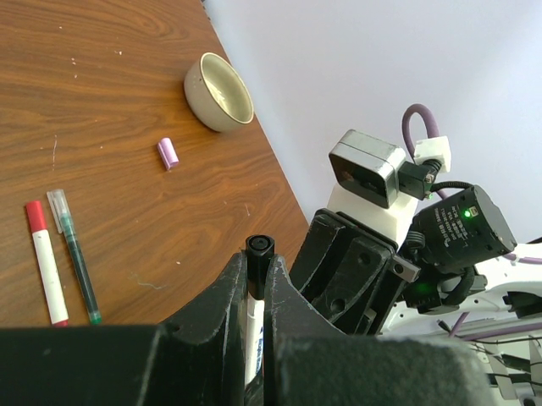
Is pixel column 345, row 282 more distant from the camera than 300 mm? Return a boolean.
False

Is pixel column 68, row 184 more in the foreground than pixel column 119, row 31? Return a boolean.
True

Does pixel column 512, row 331 appear closer to the camera than pixel column 17, row 38 in this picture? Return a boolean.
False

Pixel column 119, row 31 from pixel column 512, row 331, distance?
985 mm.

Tell me how far into the scene pixel column 71, row 143 sits, measured from the camera.
373 mm.

Distance of pixel column 315, row 106 from the lens?
815 mm.

